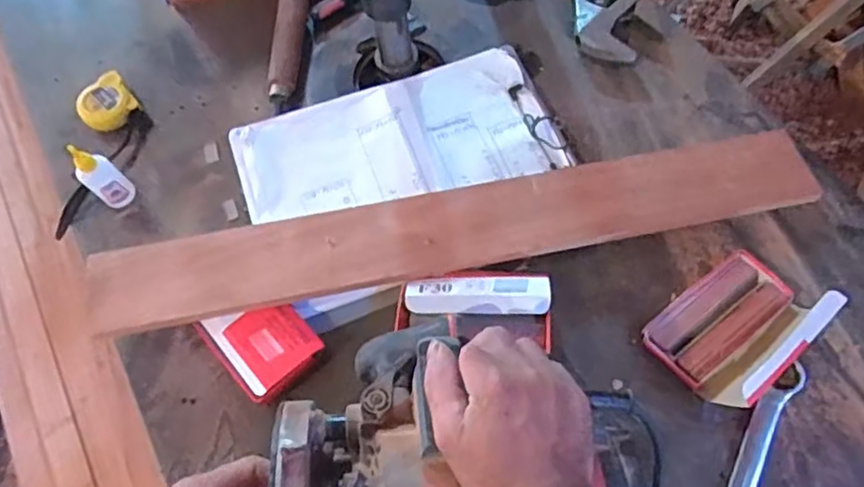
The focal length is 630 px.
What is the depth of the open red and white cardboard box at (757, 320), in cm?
53.4
